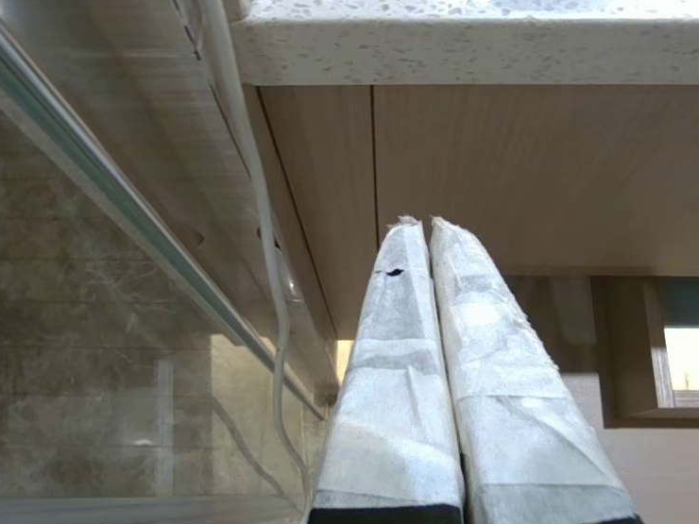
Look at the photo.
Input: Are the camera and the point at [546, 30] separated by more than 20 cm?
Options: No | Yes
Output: Yes
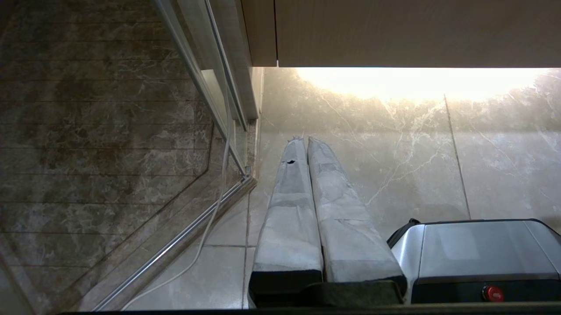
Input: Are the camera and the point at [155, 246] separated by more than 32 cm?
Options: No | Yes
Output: Yes
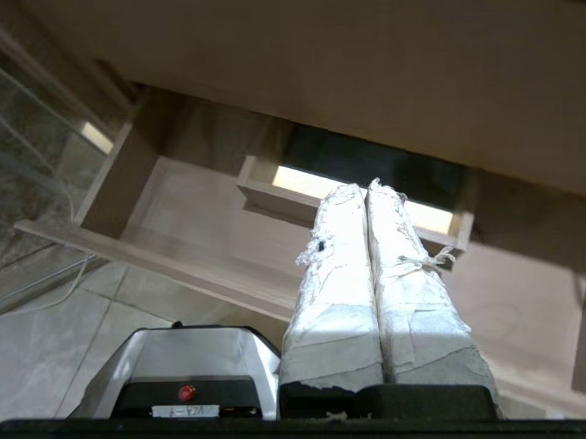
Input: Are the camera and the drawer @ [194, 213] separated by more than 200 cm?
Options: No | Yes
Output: No
